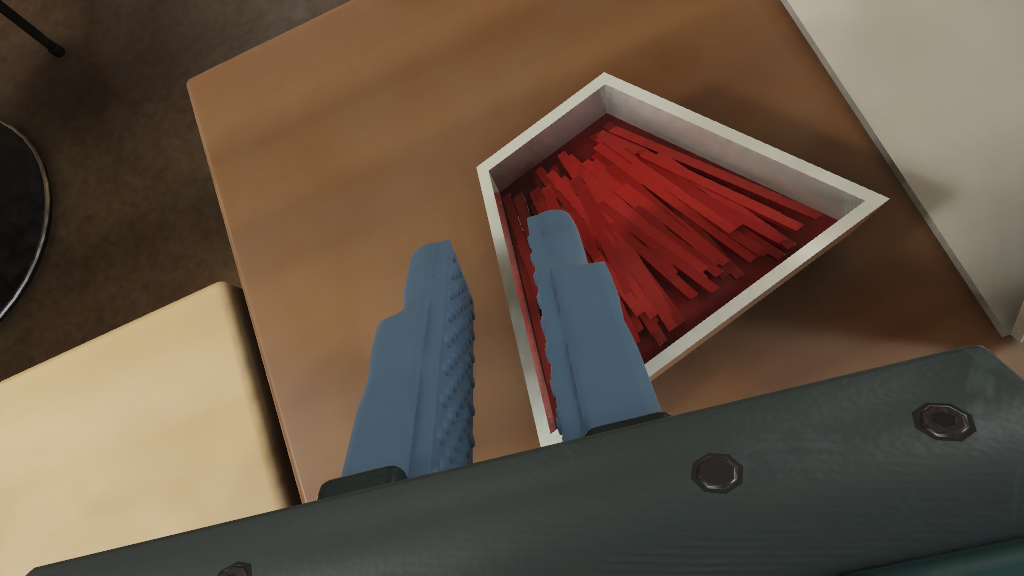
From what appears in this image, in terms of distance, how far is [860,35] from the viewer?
0.189 metres

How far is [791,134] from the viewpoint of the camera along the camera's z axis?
0.188m

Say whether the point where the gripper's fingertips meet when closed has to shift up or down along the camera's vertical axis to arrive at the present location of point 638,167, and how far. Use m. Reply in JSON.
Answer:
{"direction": "up", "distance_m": 0.027}

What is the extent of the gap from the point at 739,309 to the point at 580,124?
2.76 inches

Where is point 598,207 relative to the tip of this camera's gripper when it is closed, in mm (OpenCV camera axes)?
(28, -16, 19)

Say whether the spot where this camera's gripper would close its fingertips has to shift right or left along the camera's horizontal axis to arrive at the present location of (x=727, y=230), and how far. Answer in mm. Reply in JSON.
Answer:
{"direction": "right", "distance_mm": 61}

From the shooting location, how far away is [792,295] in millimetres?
177

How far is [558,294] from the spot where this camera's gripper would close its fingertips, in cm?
4.2

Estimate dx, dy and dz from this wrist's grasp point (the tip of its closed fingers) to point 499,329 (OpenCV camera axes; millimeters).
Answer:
(-1, 20, 38)

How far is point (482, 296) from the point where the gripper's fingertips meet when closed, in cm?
4.3

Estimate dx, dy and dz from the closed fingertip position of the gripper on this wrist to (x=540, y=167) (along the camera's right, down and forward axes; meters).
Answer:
(0.012, -0.028, 0.025)

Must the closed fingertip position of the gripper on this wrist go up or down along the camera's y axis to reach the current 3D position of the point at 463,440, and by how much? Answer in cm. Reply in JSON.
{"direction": "down", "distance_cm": 3.4}

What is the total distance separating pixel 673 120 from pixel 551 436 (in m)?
0.089

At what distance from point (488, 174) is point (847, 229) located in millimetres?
91

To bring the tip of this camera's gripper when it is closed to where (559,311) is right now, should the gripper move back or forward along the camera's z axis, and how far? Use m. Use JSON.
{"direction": "back", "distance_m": 0.043}

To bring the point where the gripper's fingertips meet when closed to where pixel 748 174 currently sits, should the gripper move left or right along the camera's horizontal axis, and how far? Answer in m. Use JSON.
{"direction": "right", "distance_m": 0.068}

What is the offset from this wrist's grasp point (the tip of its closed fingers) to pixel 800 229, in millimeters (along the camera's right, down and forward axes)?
(80, -9, 11)

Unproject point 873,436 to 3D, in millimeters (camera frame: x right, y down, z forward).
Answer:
(33, 14, 56)

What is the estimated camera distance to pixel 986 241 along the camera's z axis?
169mm

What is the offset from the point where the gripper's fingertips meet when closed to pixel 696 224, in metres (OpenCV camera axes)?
(0.054, -0.011, 0.014)
